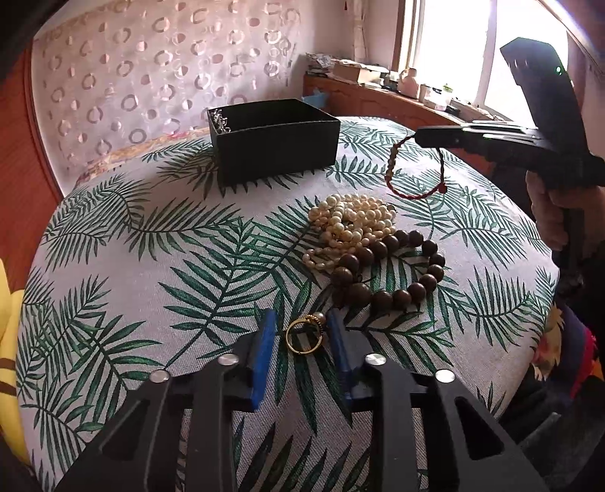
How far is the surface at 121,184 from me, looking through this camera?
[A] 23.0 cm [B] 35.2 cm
A
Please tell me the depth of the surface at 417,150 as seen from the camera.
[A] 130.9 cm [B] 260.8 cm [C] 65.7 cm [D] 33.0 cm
D
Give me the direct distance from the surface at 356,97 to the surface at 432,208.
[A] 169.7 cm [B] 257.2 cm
A
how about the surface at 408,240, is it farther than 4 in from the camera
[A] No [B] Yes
B
